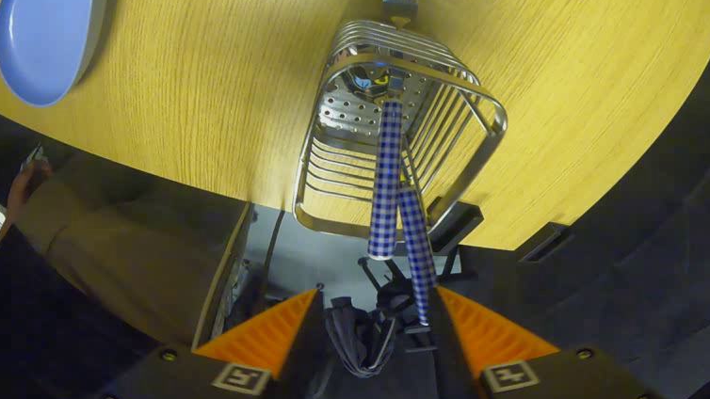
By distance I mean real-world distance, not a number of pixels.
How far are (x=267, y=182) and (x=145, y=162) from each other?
0.147 m

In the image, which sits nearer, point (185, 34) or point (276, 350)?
point (276, 350)

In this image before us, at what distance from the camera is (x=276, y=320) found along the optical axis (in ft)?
0.383

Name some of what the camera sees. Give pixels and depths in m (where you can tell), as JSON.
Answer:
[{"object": "blue plate", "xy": [48, 15]}, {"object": "wire cutlery holder", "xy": [396, 133]}, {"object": "longer handle", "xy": [384, 170]}, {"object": "wooden table", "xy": [222, 10], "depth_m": 0.168}]

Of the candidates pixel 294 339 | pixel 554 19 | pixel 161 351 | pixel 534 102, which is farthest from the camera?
pixel 534 102

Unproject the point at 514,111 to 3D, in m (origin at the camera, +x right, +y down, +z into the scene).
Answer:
(0.137, -0.085, 0.230)

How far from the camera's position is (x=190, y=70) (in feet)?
0.678

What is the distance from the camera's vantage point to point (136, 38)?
0.173 meters

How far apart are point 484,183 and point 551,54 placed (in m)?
0.164

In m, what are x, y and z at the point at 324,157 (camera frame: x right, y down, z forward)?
(-0.029, -0.044, 0.283)

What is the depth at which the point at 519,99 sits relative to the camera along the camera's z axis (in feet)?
0.721

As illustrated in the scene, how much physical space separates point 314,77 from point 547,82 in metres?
0.193

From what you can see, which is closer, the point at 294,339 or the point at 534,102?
the point at 294,339

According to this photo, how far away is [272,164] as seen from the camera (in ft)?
0.939

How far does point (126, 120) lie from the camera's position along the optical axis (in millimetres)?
240

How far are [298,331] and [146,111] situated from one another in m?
0.264

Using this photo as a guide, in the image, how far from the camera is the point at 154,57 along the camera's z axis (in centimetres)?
19.3

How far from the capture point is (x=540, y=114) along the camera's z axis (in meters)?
0.230
